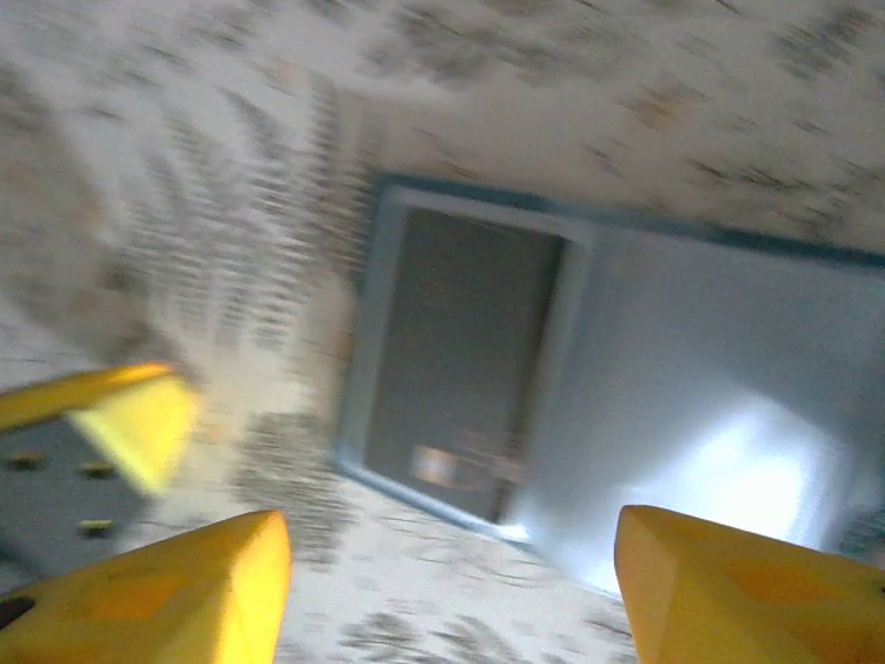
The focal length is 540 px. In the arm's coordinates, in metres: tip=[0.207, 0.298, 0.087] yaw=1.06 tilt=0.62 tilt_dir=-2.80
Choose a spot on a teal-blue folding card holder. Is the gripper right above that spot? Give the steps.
Teal-blue folding card holder: at (664, 374)
Going straight down, the gripper lands at: (558, 449)
Error right in the picture ≈ 0.028 m
Error up in the picture ≈ 0.021 m
Picture right, in the arm's axes = (cos(yaw), sin(yaw)) = (cos(1.06), sin(1.06)) = (0.489, 0.872)
Picture up, in the arm's axes = (-sin(yaw), cos(yaw)) = (-0.872, 0.489)
Move = error right × picture right + error up × picture up = 0.028 × (0.489, 0.872) + 0.021 × (-0.872, 0.489) = (-0.005, 0.035) m
Target = tip + move = (0.207, 0.298) + (-0.005, 0.035) = (0.202, 0.333) m
Length of the move = √((-0.005)² + 0.035²) = 0.035 m
Lined up (within 0.02 m)? 0.035 ≥ 0.02, so no
